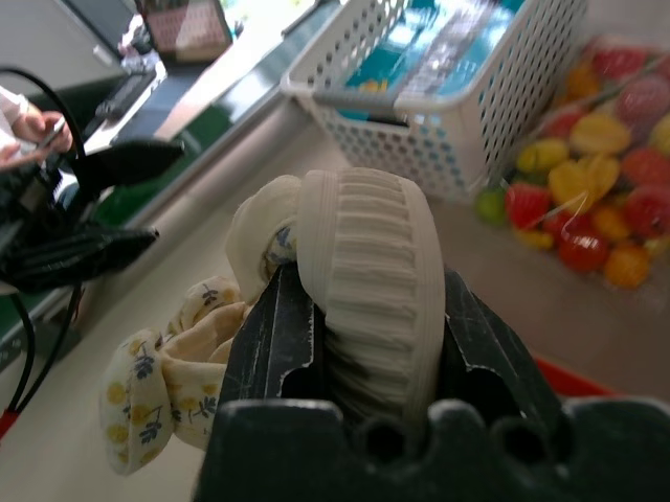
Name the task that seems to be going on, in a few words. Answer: Picking up or moving a fabric item
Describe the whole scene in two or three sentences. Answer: In the foreground, black gripper jaws hold an off-white ribbed piece joined to cream fabric printed with yellow and dark blue shapes. Behind it on a pale surface are a white perforated basket with blue packaging inside and a clear bag of red, yellow and orange objects that look like toy fruit and vegetables. At the upper left are black equipment with cables, a person's hands and what looks like an open laptop.
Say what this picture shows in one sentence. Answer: A dark gripper holds an off-white ribbed item with floral fabric attached, above a pale surface with a perforated white basket and a clear bag of colourful objects nearby.
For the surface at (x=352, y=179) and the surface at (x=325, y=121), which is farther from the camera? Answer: Farther: the surface at (x=325, y=121)
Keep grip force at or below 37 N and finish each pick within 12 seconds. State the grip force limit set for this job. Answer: The grip force limit is 37 N.
